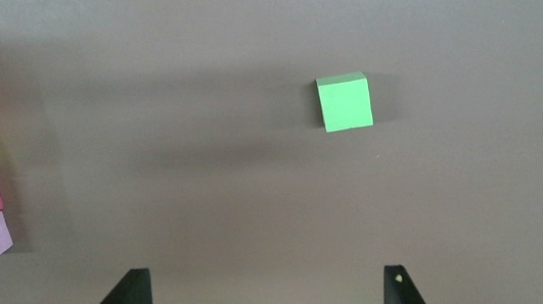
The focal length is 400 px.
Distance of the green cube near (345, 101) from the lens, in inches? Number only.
19.0
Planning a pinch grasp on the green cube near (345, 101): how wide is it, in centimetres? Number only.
6.1
